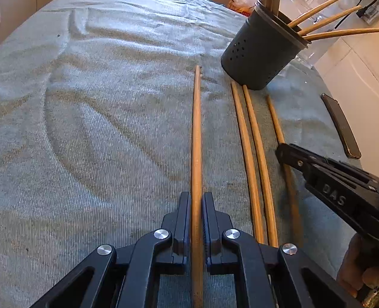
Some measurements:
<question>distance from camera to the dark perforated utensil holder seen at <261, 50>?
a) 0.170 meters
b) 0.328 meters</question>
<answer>a</answer>
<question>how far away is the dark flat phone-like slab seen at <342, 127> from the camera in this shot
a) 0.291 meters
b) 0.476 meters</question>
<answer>a</answer>
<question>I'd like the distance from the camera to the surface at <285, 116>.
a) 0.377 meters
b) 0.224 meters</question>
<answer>b</answer>
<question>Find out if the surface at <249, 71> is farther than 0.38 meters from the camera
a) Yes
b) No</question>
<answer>b</answer>
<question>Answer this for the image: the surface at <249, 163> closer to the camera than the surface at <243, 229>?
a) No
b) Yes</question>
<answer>a</answer>
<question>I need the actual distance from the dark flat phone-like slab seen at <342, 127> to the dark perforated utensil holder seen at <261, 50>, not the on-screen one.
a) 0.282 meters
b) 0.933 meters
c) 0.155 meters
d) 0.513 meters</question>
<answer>a</answer>
